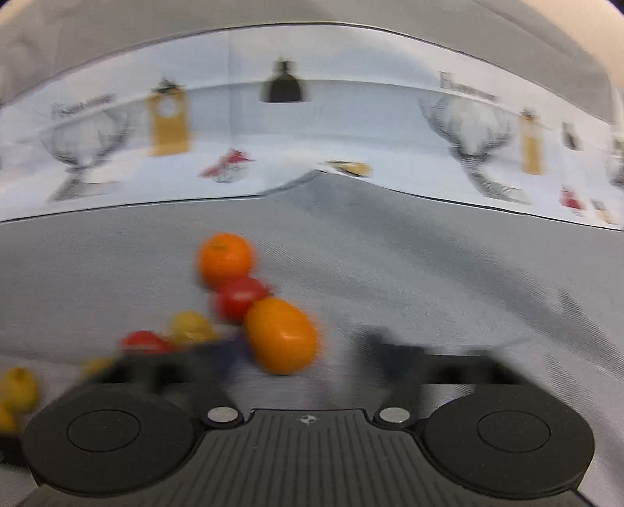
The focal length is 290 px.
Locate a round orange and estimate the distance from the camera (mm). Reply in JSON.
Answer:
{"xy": [225, 259], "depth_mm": 173}

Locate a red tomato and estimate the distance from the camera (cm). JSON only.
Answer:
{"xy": [238, 298], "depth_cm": 15.4}

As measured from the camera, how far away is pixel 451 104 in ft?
1.181

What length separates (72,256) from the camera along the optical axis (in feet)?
0.641

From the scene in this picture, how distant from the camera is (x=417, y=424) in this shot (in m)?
0.054

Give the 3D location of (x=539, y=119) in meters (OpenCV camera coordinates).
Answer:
(0.438, -0.270, 0.380)

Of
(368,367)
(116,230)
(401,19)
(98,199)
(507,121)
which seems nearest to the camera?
(368,367)

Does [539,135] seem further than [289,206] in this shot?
Yes

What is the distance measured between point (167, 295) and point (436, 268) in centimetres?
19.0

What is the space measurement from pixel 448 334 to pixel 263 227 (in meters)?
0.161

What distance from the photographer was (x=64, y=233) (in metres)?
0.221

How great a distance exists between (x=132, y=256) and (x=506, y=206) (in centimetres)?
43.4

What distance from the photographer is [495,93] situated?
35.7 centimetres

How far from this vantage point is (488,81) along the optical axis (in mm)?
350

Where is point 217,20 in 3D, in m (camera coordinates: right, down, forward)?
(-0.128, -0.331, 0.284)

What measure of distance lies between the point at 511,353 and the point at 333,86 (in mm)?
368

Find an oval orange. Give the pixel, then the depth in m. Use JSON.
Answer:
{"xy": [282, 336], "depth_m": 0.134}

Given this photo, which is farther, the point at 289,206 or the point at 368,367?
the point at 289,206

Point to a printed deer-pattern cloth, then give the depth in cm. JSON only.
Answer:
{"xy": [312, 129], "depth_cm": 37.2}

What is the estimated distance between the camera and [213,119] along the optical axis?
13.96 inches

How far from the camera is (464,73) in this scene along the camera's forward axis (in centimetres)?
34.2
